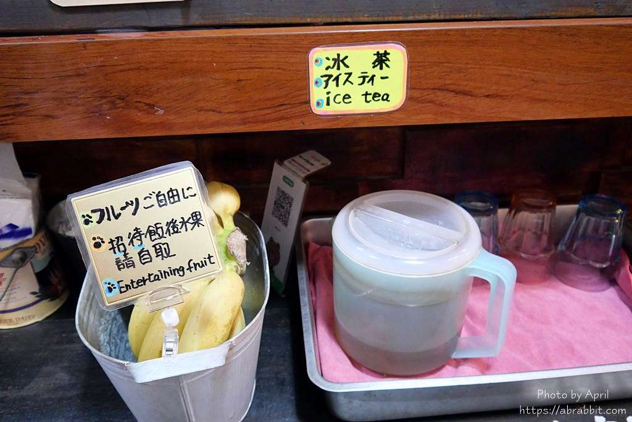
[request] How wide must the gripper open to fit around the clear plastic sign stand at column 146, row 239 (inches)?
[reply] Roughly 4.8 inches.
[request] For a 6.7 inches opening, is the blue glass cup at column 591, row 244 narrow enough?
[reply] yes
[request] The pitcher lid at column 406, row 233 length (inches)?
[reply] around 6.0 inches
